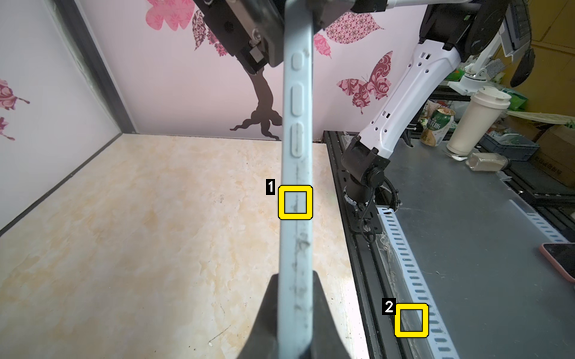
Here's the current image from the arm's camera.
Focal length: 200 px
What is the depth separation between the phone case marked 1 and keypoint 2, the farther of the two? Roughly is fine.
262 mm
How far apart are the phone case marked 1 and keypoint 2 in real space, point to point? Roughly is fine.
392 mm
